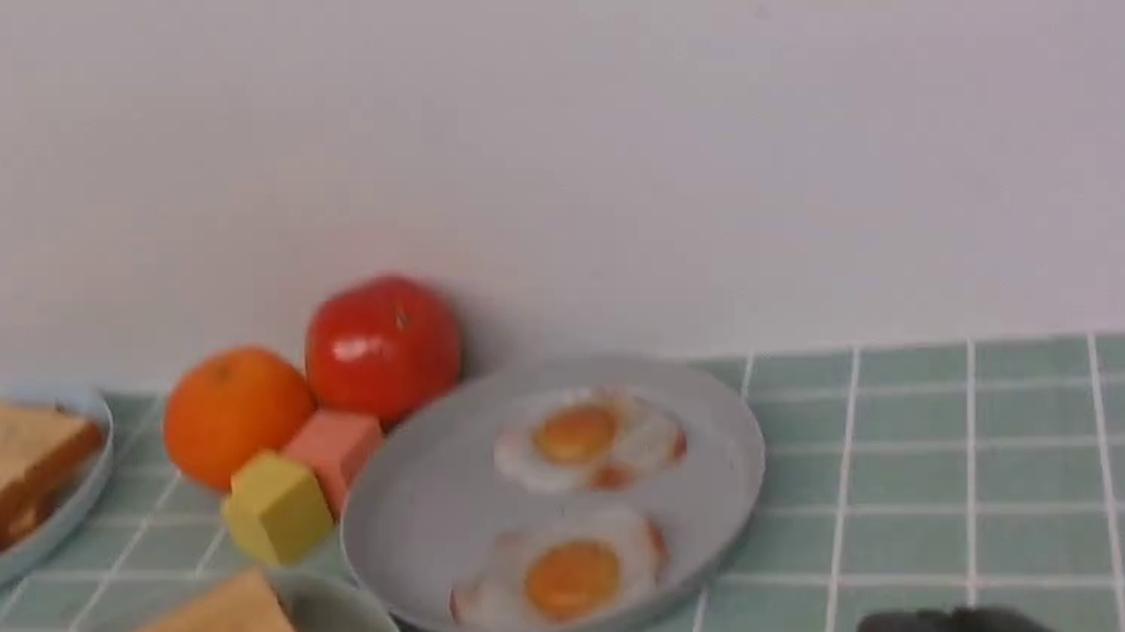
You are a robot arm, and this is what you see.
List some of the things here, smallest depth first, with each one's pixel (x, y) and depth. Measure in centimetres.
1. yellow block: [276, 510], 61.6 cm
2. fried egg: [583, 438], 63.1 cm
3. pink block: [335, 446], 64.1 cm
4. red apple: [381, 348], 64.6 cm
5. orange fruit: [238, 404], 65.8 cm

